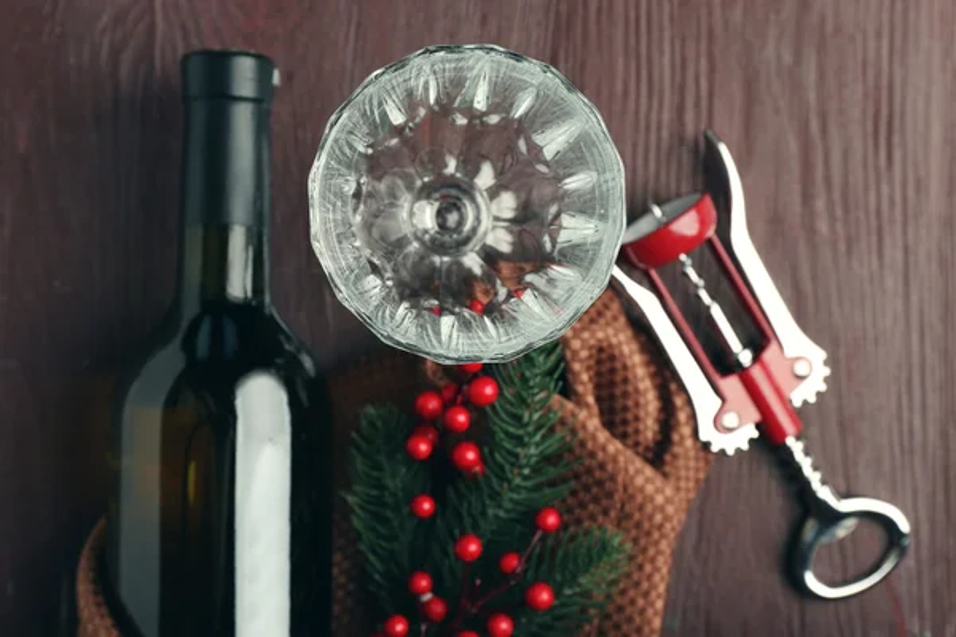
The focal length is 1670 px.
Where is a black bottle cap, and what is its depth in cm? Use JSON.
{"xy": [228, 75], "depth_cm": 52.3}
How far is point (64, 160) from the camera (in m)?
0.577
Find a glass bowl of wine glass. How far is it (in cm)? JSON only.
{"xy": [466, 204], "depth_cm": 56.1}
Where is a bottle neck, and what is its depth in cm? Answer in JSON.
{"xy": [225, 204], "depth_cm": 52.4}
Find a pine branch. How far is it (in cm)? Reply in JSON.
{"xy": [507, 472], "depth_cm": 54.6}
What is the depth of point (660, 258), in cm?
58.5
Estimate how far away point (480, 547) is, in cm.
54.0
